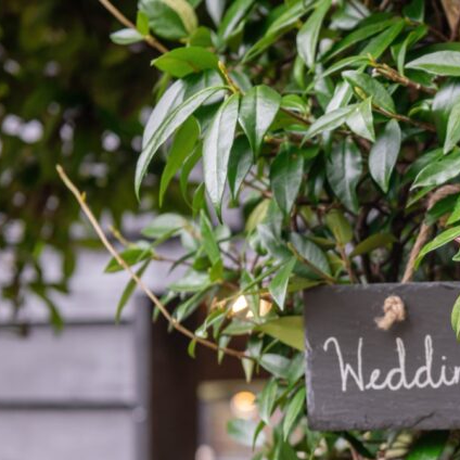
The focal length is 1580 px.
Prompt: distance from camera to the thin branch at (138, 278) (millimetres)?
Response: 1240 mm.

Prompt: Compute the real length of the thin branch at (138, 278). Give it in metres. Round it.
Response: 0.22 m.

